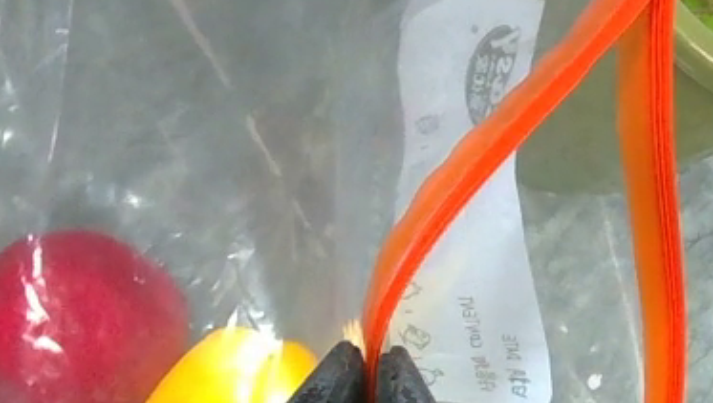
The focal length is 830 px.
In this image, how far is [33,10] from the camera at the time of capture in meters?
0.365

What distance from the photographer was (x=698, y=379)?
0.392 metres

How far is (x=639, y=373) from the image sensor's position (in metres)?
0.385

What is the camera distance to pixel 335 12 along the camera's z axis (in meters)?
0.398

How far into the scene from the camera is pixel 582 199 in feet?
1.327

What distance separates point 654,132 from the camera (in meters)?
0.159

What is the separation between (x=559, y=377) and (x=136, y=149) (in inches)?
8.44

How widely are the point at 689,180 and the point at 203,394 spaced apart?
284 mm

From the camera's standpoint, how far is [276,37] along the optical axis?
1.278 ft

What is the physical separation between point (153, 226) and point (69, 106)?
0.204 feet

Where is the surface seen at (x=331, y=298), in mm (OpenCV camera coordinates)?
(-10, 43, 356)

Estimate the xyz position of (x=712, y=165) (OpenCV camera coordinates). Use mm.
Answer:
(190, -19, 432)

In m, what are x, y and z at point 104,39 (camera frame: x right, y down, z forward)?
(-0.108, -0.069, 0.369)

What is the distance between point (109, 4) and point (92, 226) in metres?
0.101

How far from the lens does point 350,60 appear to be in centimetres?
39.3

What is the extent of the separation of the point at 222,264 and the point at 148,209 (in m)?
0.038

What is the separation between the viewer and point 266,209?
0.364 meters

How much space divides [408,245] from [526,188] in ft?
0.883
